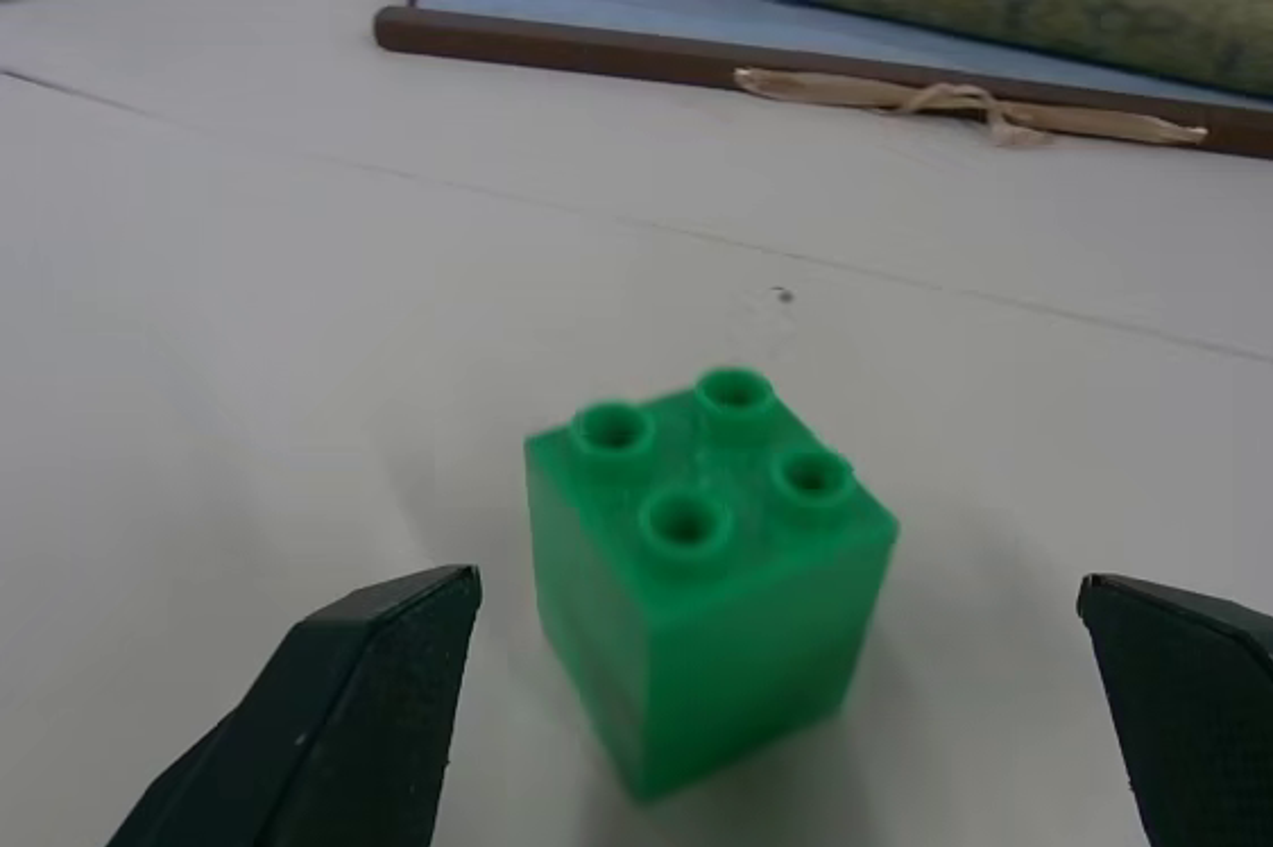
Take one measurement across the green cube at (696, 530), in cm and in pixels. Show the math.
Physical size ≈ 4.8 cm
Endpoints: (632, 401), (797, 729)
Size in the image = sqrt((797 - 632)^2 + (729 - 401)^2) = 367 px
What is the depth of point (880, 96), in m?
0.271
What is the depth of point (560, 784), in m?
0.113
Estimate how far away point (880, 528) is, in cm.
10.1
